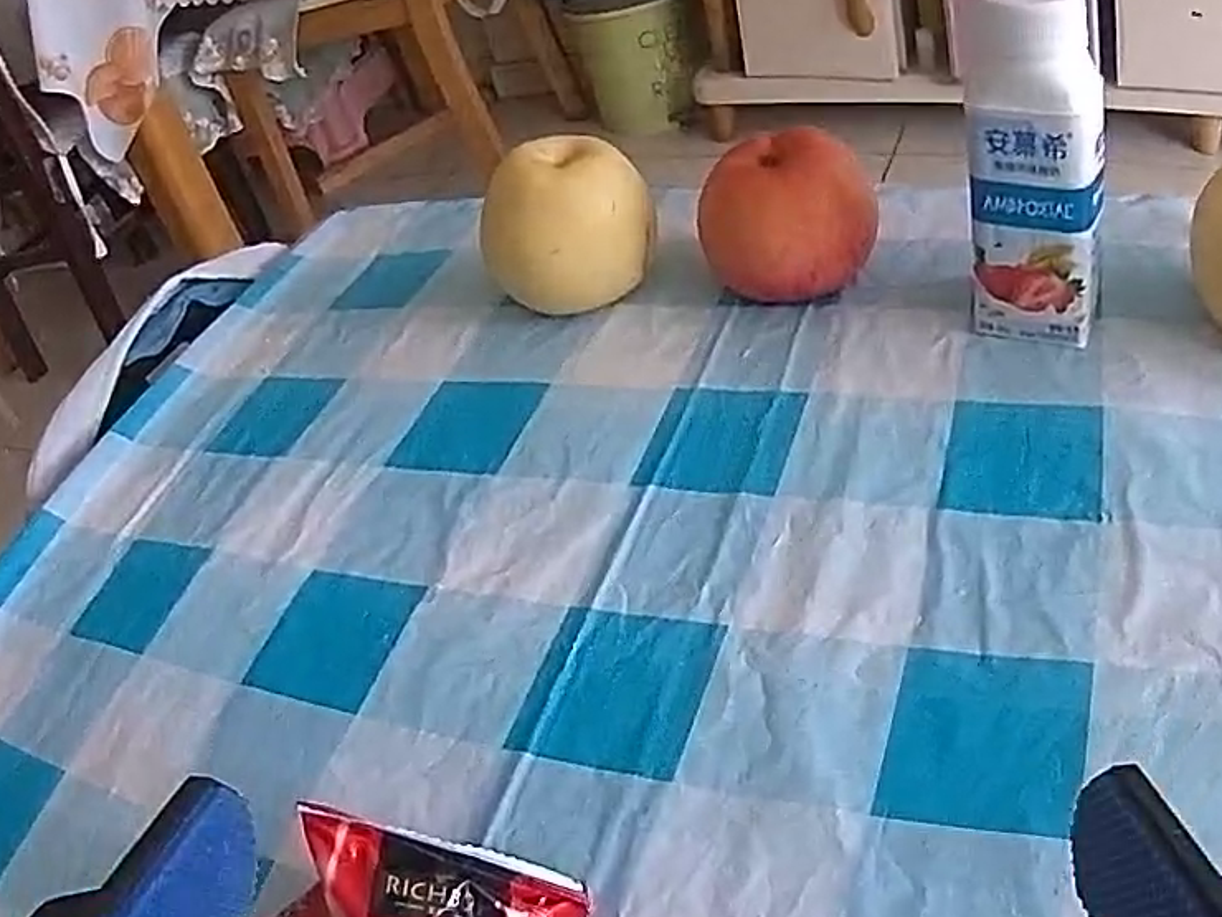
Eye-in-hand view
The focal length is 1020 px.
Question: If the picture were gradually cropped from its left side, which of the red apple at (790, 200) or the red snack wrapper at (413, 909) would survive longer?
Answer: the red apple

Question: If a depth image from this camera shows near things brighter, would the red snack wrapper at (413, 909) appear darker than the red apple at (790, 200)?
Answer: no

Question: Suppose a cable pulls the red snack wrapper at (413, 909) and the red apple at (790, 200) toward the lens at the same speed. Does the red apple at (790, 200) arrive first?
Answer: no

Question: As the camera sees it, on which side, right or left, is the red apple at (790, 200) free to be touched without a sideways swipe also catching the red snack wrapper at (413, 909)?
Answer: right

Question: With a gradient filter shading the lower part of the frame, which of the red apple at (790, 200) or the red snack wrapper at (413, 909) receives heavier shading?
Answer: the red snack wrapper

